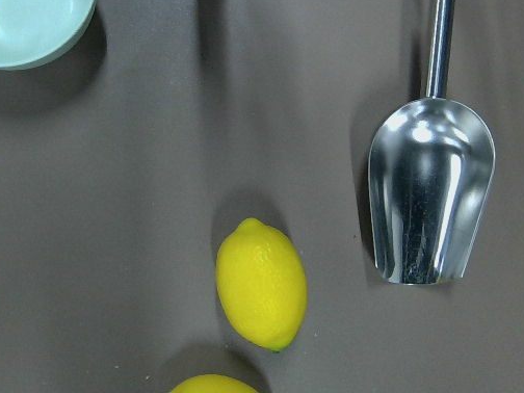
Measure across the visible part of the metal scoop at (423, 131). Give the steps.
True span ≈ 8.4 cm
Edges: (377, 131), (489, 131)
Apparent span = 489 - 377 = 112 px
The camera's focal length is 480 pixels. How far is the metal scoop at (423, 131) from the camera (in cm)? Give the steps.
Depth = focal length · true span / apparent span = 480 · 8.4 / 112 = 36.0 cm
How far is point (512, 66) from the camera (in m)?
0.421
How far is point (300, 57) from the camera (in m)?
0.413
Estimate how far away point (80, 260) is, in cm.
37.7
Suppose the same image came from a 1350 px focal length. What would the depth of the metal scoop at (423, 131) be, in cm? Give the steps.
Depth = focal length · true span / apparent span = 1350 · 8.4 / 112 = 101.2 cm
